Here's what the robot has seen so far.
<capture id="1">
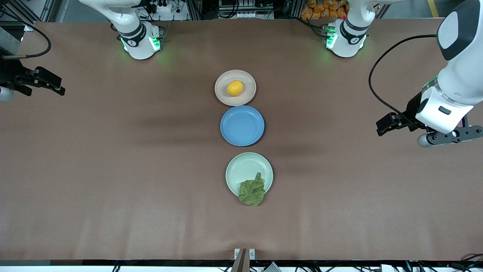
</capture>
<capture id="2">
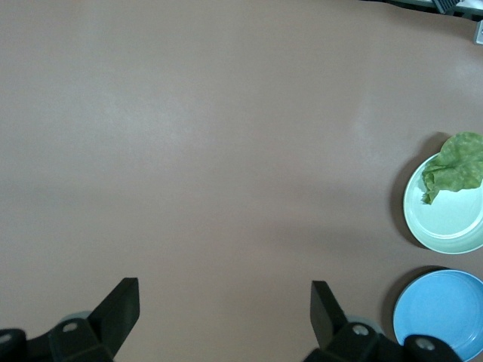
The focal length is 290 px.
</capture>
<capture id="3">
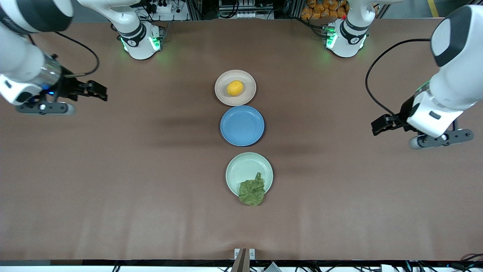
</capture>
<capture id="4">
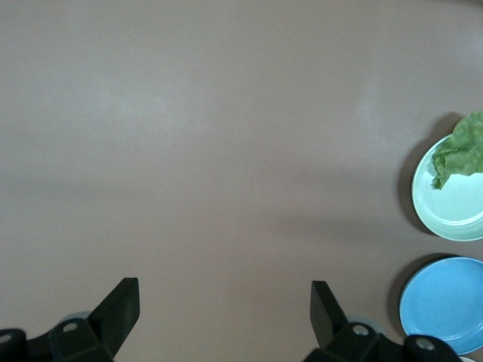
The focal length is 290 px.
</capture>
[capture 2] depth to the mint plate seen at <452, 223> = 556 mm
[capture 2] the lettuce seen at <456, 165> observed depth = 528 mm
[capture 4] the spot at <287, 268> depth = 553 mm
